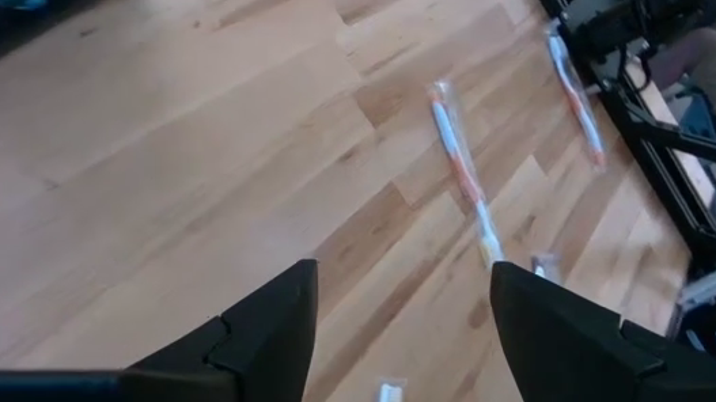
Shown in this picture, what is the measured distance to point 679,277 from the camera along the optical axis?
634 millimetres

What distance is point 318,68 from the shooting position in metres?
0.384

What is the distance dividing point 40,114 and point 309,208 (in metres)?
0.183

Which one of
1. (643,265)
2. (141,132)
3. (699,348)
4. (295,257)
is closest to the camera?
(141,132)

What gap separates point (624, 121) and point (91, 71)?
0.658 metres

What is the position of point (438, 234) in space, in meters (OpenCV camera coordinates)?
(0.075, 0.031, 0.410)

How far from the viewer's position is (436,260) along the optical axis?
40.2cm

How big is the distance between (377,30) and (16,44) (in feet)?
0.940

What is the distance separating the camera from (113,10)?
304 mm

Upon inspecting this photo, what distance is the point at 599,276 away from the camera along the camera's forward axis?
53.0 cm

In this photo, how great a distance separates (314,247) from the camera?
1.122 ft

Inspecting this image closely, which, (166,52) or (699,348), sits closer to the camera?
(166,52)

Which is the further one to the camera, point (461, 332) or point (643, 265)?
point (643, 265)

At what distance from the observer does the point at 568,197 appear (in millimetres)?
533

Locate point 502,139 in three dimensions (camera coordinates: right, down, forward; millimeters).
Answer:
(162, -69, 492)

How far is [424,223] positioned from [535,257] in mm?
155

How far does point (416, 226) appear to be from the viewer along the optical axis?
0.399m

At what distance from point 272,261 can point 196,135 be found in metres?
0.105

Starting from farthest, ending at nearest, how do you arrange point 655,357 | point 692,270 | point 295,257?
point 692,270 → point 295,257 → point 655,357

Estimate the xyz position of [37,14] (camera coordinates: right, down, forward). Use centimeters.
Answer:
(-19.4, -11.3, 26.8)

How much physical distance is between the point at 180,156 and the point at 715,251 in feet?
2.473

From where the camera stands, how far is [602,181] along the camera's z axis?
58.2cm

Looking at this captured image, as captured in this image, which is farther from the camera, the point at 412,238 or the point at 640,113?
the point at 640,113
